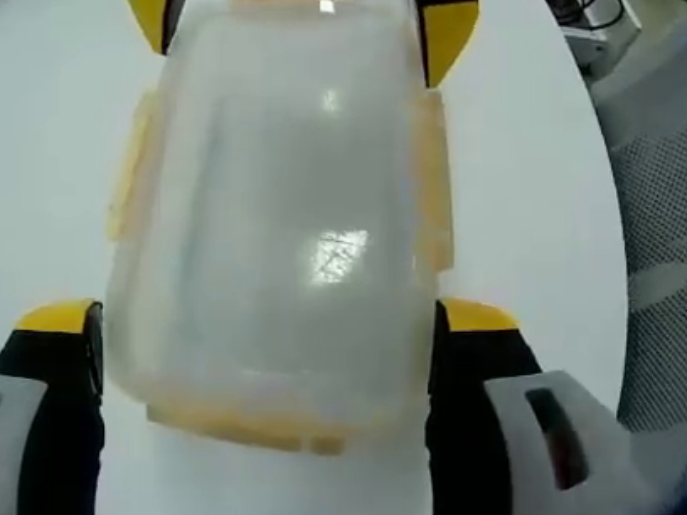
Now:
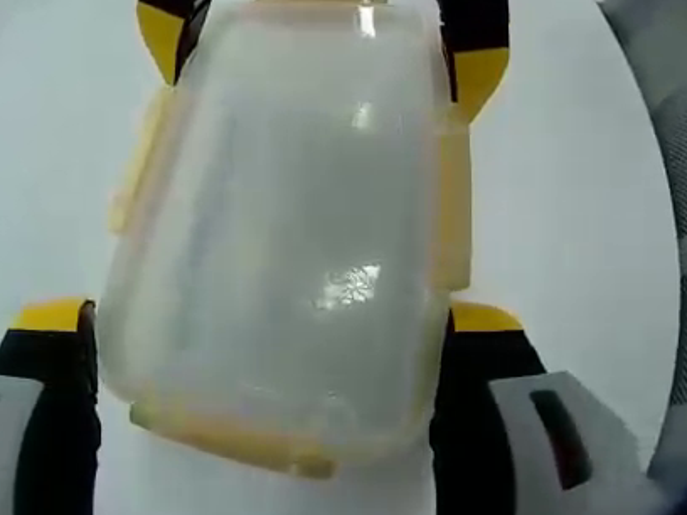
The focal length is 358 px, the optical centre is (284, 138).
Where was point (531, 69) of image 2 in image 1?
[470, 251]
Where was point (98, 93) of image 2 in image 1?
out of view
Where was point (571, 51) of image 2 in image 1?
[537, 200]
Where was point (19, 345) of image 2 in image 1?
on the gripper
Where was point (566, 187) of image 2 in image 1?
hidden
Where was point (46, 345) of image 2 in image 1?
on the gripper
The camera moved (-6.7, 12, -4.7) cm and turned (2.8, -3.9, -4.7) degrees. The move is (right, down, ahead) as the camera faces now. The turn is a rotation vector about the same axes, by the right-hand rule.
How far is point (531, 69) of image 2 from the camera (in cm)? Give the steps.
In image 1: (470, 251)
Lens distortion: too large to triangulate
Depth by eye ≈ 19.6 cm
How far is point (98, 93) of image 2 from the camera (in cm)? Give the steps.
In image 1: out of view, so can't triangulate
Depth by eye ≈ 24.7 cm
